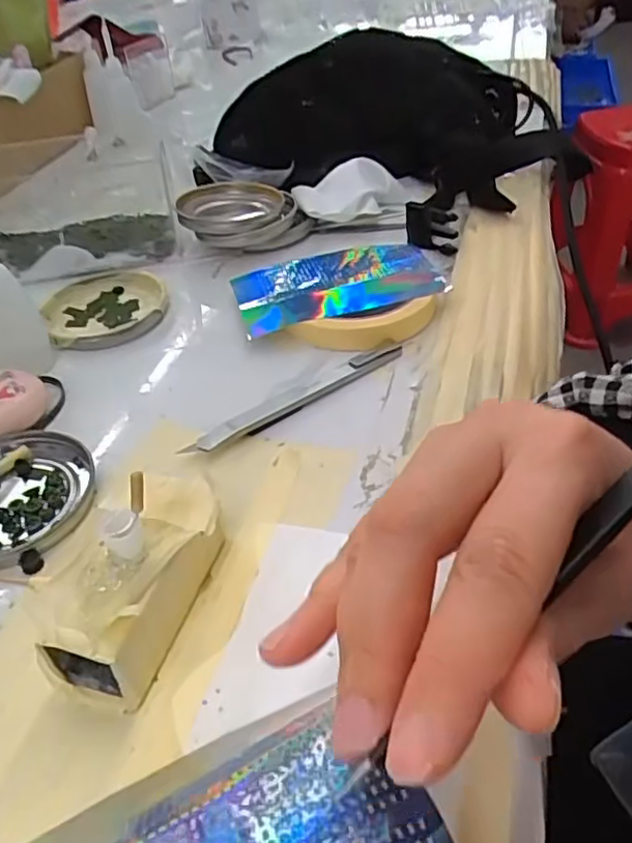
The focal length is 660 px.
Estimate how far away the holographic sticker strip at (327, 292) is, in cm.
41.2
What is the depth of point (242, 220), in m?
0.479
